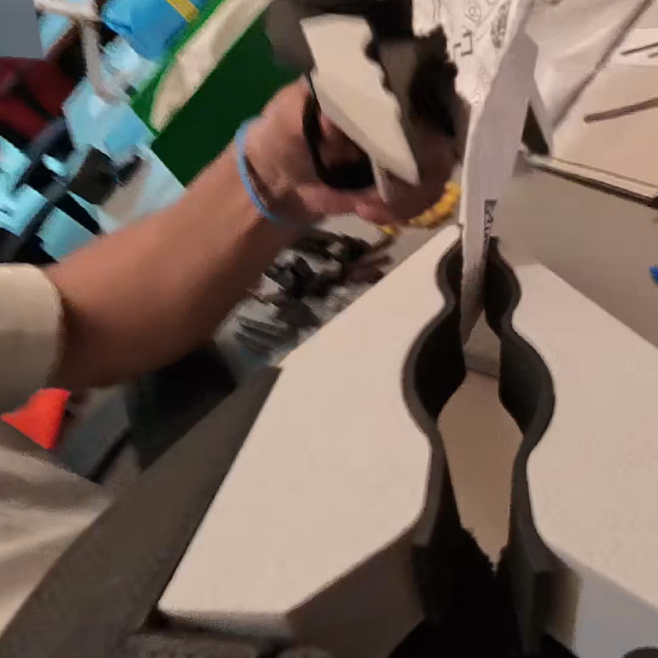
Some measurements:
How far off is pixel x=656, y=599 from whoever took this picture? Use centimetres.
Maybe 6.0cm.
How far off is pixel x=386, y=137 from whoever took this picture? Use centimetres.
Maybe 22.0cm.
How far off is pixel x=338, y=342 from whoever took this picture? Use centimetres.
Maybe 10.4cm.
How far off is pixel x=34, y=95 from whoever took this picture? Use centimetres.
Maybe 312.6cm.
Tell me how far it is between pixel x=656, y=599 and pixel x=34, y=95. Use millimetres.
Looks like 3426mm.
